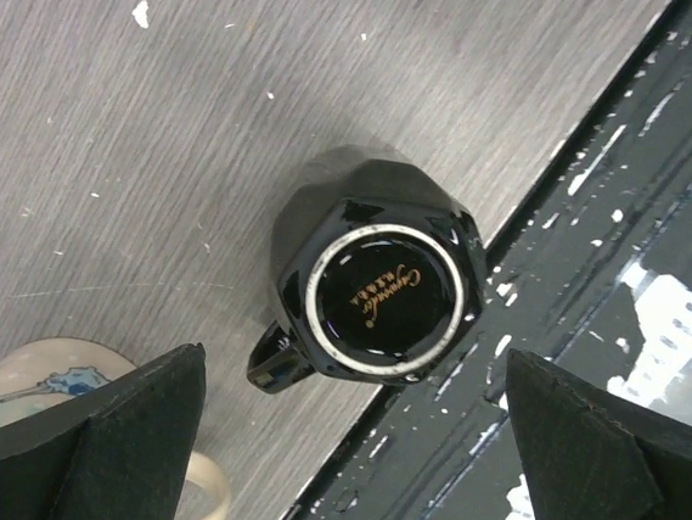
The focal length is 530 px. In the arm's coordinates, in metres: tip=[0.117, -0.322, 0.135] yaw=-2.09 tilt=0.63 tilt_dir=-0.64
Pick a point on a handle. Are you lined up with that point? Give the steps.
Handle: at (276, 359)
Going straight down, the gripper lands at: (352, 348)
Error right in the image ≈ -0.028 m
Error up in the image ≈ -0.025 m
Image right, in the arm's axes = (cos(yaw), sin(yaw)) = (cos(-2.09), sin(-2.09)) = (-0.496, -0.868)
Image up, in the arm's axes = (-sin(yaw), cos(yaw)) = (0.868, -0.496)
Move = error right × image right + error up × image up = -0.028 × (-0.496, -0.868) + (-0.025) × (0.868, -0.496) = (-0.008, 0.037) m
Goal = tip + move = (0.117, -0.322) + (-0.008, 0.037) = (0.109, -0.285) m
Distance to move = √((-0.008)² + 0.037²) = 0.038 m
Lined up (within 0.02 m)? 0.038 ≥ 0.02, so no
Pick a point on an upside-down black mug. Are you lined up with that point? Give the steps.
Upside-down black mug: at (380, 286)
Going straight down, the gripper lands at: (352, 348)
Error right in the image ≈ 0.008 m
Error up in the image ≈ 0.018 m
Image right, in the arm's axes = (cos(yaw), sin(yaw)) = (cos(-2.09), sin(-2.09)) = (-0.496, -0.868)
Image up, in the arm's axes = (-sin(yaw), cos(yaw)) = (0.868, -0.496)
Move = error right × image right + error up × image up = 0.008 × (-0.496, -0.868) + 0.018 × (0.868, -0.496) = (0.012, -0.016) m
Goal = tip + move = (0.117, -0.322) + (0.012, -0.016) = (0.129, -0.338) m
Distance to move = √(0.012² + (-0.016)²) = 0.02000 m
Lined up (within 0.02 m)? 0.02000 ≥ 0.02, so no
